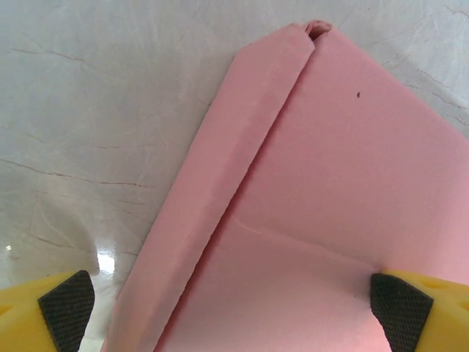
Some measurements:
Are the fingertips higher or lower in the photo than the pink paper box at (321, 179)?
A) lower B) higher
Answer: A) lower
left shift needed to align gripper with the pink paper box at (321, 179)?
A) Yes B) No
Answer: B) No
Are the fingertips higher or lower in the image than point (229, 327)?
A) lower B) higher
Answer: B) higher
